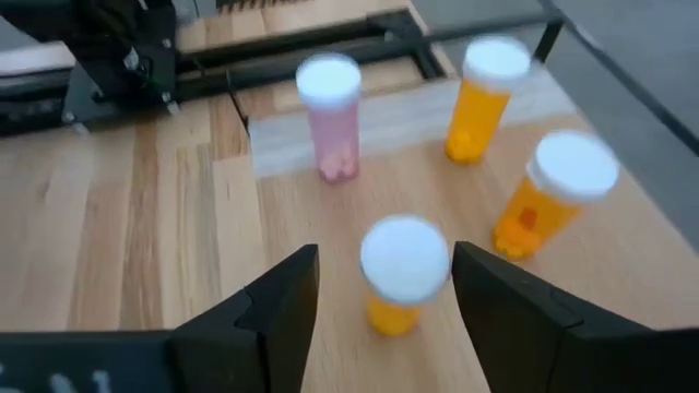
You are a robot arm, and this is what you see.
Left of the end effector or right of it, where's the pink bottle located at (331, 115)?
Hmm, left.
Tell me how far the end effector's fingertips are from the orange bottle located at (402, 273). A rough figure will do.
1 centimetre from the fingertips.
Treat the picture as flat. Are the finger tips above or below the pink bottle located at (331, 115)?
In the picture, the finger tips are below the pink bottle located at (331, 115).
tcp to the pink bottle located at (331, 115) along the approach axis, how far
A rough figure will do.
Approx. 5 centimetres.
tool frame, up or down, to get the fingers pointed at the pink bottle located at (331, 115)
The gripper should go up.
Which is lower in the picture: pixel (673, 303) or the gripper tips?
In the picture, pixel (673, 303) appears lower than the gripper tips.
